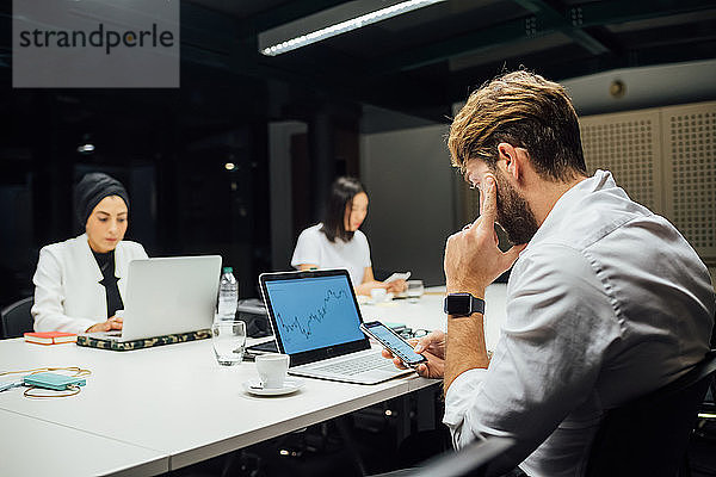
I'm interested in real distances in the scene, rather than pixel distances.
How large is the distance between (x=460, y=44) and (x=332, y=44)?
110 cm

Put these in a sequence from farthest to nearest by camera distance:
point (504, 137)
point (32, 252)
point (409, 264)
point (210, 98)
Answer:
point (409, 264), point (210, 98), point (32, 252), point (504, 137)

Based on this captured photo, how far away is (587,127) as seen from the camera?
5309 mm

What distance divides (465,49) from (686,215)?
2.17 m

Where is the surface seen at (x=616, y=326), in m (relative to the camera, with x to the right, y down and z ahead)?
(0.41, 0.14, 1.00)

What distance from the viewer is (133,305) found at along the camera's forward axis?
2.00m

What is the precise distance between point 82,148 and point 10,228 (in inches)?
27.6

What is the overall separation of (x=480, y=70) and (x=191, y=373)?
16.5ft

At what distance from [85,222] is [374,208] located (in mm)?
3873

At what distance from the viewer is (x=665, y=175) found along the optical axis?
16.3 feet

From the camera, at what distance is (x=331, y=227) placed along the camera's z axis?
4258mm

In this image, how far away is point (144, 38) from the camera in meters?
4.34

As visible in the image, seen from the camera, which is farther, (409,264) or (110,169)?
(409,264)

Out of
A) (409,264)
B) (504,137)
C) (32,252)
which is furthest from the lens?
(409,264)

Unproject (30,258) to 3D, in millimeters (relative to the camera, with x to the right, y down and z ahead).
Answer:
(-2034, 122, 3896)

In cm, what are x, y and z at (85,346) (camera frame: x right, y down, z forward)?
(-92, 37, 213)

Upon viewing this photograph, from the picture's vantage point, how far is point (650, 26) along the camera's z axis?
491cm

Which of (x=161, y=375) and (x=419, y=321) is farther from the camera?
(x=419, y=321)

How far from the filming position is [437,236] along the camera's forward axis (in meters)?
6.26

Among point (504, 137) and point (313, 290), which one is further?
point (313, 290)

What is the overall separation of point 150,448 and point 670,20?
5090mm

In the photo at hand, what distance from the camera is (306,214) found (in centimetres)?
564

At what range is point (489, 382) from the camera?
1.08m
